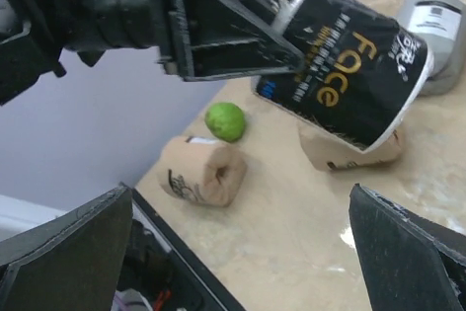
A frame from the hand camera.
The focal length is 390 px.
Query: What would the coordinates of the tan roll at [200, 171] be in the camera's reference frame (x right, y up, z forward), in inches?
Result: (-2.6, -1.4, 23.8)
